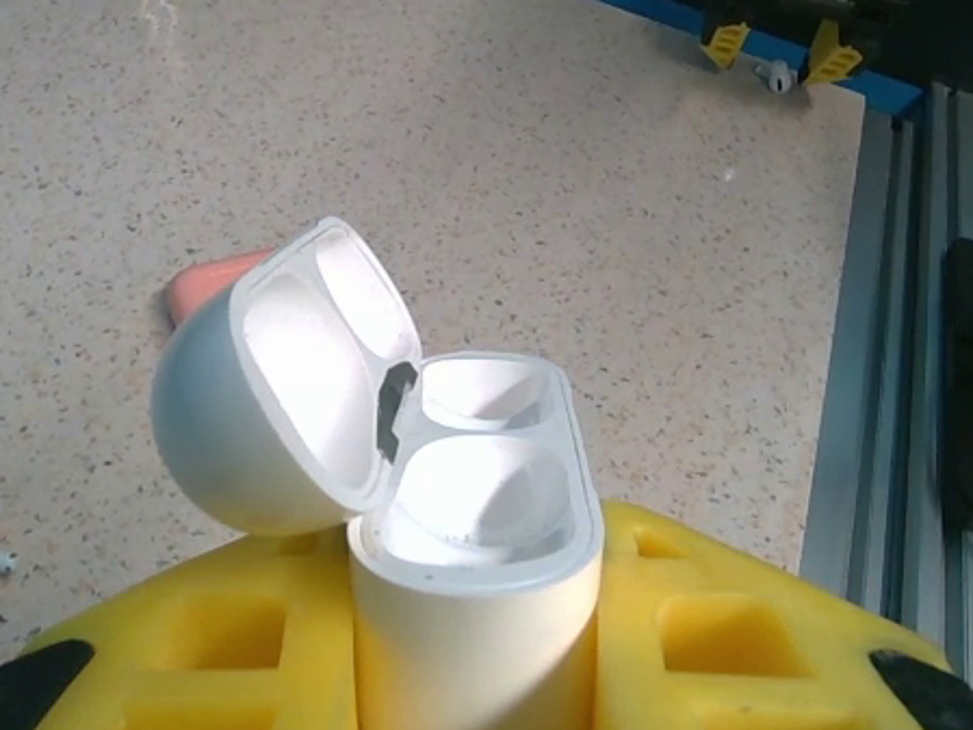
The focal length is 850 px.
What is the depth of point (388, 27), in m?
0.568
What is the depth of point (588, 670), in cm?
6.5
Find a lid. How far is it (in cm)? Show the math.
Location: (280, 386)
Endpoints: (226, 294), (369, 508)
Apparent span = √((369 − 226)² + (508 − 294)²) = 257 px
True span ≈ 2.0 cm
Distance from the camera = focal length × true span ÷ apparent span = 850 × 2.0 ÷ 257 = 6.6 cm
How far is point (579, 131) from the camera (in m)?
0.512
